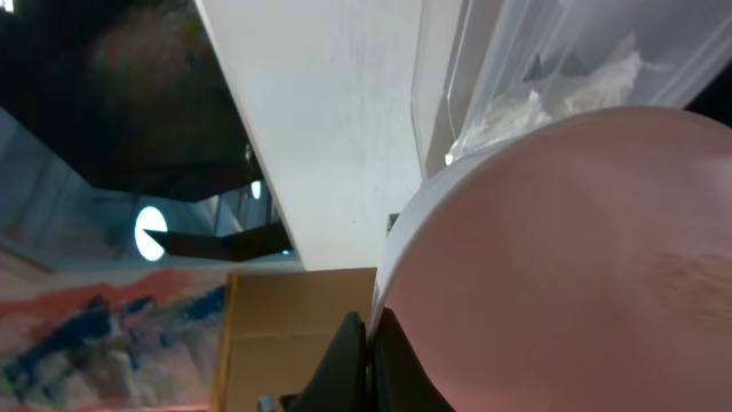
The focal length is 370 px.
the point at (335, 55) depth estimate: 23 in
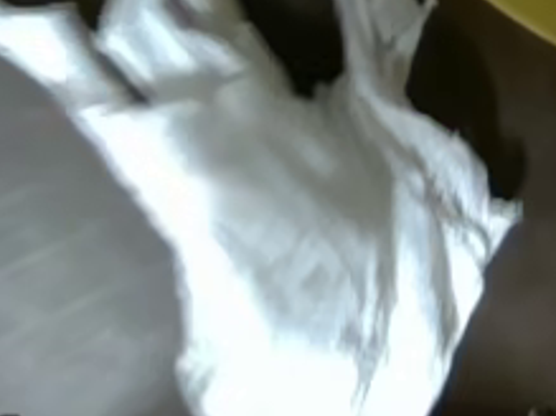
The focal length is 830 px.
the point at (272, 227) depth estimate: 5 in
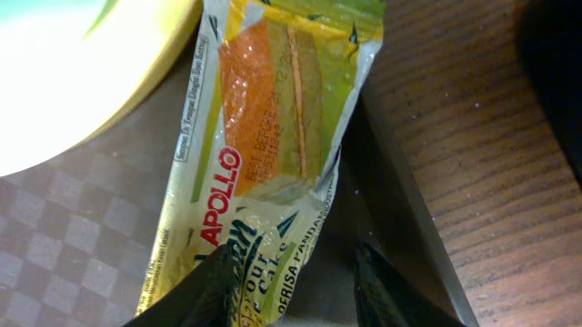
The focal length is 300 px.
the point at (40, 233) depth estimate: 4 in
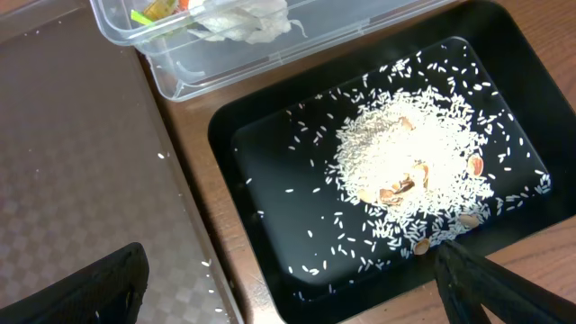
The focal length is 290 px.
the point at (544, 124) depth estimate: 10 in
